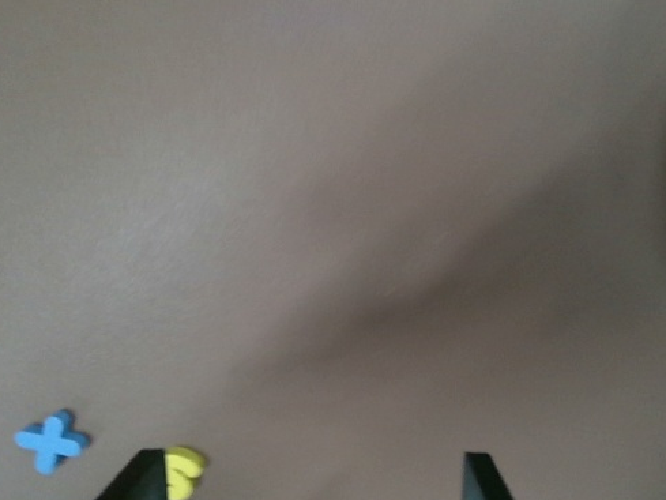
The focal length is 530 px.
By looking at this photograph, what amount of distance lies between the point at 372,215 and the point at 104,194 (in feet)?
0.398

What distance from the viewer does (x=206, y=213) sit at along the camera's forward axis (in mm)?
243

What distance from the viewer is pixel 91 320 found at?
0.818 feet

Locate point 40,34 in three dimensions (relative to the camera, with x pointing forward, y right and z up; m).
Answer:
(0.235, -0.126, 0.092)

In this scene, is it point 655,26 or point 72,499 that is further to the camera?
point 72,499

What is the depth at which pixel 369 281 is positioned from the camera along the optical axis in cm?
24.5

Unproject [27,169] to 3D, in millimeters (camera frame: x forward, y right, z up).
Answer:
(242, -136, 36)

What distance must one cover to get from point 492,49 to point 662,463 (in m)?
0.219

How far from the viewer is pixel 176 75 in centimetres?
23.6

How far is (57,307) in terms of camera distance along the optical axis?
0.249 m

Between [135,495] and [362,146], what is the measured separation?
0.165 metres

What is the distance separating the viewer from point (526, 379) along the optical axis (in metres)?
0.249

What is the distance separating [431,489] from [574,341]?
0.102 m

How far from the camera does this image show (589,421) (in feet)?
0.822

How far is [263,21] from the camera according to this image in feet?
0.761

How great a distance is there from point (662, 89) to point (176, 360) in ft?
0.835

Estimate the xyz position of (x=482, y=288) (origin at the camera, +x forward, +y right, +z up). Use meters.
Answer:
(0.244, 0.070, -0.018)

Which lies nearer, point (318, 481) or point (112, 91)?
point (112, 91)

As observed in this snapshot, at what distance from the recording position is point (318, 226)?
0.795 ft

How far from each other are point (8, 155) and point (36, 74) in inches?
1.50
